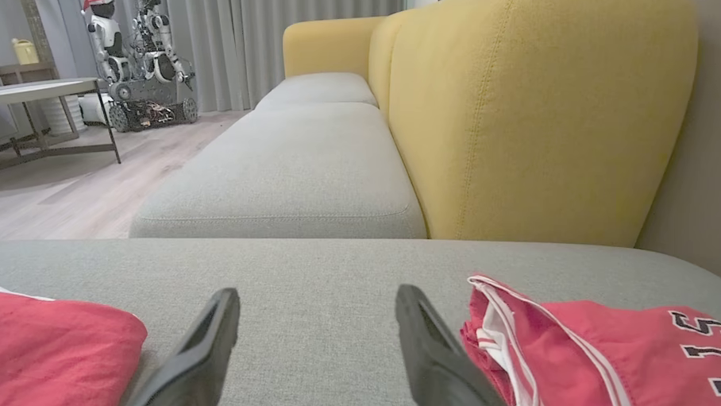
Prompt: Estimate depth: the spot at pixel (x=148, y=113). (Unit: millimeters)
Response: approx. 3135 millimeters

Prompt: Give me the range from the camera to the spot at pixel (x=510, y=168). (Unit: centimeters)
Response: approx. 60.3 centimeters

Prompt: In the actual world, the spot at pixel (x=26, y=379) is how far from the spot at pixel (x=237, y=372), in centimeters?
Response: approx. 14.4 centimeters

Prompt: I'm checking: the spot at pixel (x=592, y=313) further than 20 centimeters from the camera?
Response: yes

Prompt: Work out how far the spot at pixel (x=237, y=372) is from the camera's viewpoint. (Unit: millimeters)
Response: approx. 280 millimeters

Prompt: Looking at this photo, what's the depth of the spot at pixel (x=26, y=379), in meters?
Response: approx. 0.221 meters

